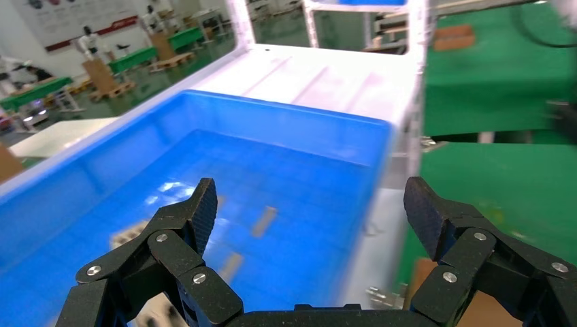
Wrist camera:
**The spot at pixel (126, 144) and the spot at pixel (509, 165): which is further from the camera?**
spot at pixel (509, 165)

**Give the range difference of the spot at pixel (18, 84) relative to the spot at pixel (175, 254). Give it in m. Digits only.**
4.005

**the depth at the spot at pixel (56, 19) in m? Digits only.**
4.439

**From the camera, how far is the spot at pixel (558, 285) in m? Digits only.**
0.085

**Using depth, how far is the spot at pixel (509, 165) from the spot at pixel (126, 144) in m? Digits only.**
0.820

**Tell me if the spot at pixel (319, 135) is nearer to the camera than 0.63 m. Return a boolean.**
True

**Find the distance between the spot at pixel (558, 285) and the spot at pixel (319, 135). Give it in m. Digits only.**
0.305

